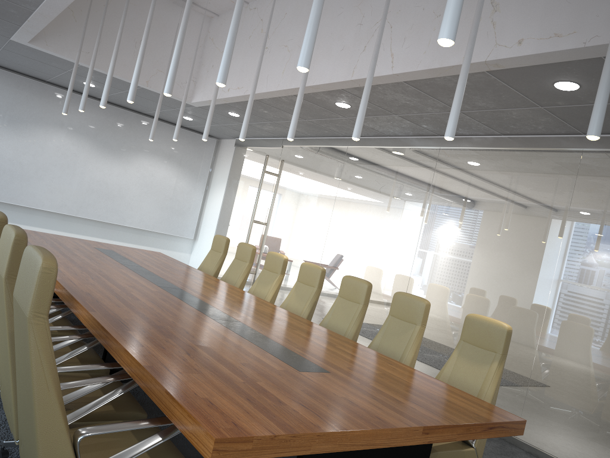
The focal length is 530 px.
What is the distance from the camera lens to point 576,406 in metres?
5.39

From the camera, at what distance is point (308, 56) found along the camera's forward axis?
2921 mm

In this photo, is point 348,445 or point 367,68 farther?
point 367,68

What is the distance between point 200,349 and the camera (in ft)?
10.8

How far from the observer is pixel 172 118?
1156 centimetres

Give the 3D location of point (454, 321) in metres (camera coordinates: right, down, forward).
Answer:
(1.90, 1.17, 6.72)

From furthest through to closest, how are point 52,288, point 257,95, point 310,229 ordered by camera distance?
point 310,229 → point 257,95 → point 52,288

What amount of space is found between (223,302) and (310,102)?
10.8 ft

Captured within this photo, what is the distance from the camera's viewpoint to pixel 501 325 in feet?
14.3

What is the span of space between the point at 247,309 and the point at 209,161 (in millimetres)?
8212

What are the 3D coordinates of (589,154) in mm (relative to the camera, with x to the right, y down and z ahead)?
(3106, -810, 5769)

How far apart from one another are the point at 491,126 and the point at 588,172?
1.19 m

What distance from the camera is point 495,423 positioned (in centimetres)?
322

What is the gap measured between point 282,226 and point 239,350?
6698mm

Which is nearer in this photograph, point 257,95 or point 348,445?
point 348,445

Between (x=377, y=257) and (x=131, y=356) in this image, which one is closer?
(x=131, y=356)

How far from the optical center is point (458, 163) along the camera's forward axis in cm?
713

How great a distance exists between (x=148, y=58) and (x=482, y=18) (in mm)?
5881

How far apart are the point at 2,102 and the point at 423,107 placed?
8.22 m

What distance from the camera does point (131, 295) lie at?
14.7ft

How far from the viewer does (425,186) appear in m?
7.52

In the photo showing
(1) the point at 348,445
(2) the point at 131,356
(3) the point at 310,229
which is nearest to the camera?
(1) the point at 348,445

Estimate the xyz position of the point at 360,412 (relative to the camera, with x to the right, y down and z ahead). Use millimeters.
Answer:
(293, 967, 2779)
